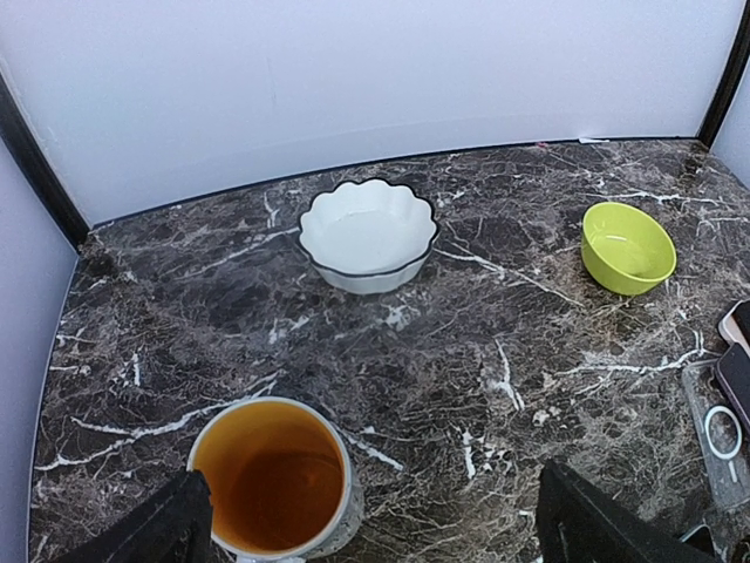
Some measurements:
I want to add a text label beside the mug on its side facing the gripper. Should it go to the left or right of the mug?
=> right
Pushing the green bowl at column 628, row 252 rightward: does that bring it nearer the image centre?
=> no
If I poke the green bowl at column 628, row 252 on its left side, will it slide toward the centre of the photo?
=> no
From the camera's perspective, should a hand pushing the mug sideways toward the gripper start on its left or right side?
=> left
